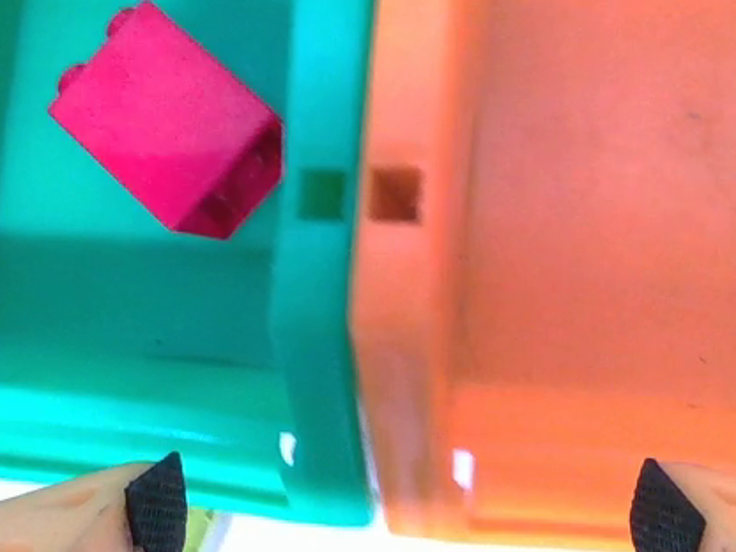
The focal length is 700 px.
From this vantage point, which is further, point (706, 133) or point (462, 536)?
point (706, 133)

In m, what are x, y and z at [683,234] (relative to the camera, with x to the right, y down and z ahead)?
(0.072, -0.009, 0.154)

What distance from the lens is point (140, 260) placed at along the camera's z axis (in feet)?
0.58

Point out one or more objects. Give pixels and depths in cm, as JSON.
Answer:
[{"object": "single red block", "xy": [167, 144], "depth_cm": 14.0}]

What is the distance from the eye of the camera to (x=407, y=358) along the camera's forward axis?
0.311 ft

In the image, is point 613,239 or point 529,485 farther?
point 613,239

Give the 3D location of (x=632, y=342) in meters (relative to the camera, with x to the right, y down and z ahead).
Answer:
(0.060, 0.015, 0.155)

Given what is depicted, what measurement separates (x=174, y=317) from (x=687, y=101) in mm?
132

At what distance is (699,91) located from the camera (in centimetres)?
15.4

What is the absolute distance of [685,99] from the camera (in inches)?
6.10

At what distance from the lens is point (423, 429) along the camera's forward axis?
10.5cm

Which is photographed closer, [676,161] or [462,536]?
[462,536]

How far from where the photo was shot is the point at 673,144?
15.5 cm

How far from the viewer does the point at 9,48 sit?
0.576 feet

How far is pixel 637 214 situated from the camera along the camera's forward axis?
156 millimetres

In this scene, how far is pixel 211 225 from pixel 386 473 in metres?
0.07

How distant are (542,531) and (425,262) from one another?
62 millimetres

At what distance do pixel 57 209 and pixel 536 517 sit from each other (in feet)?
0.45
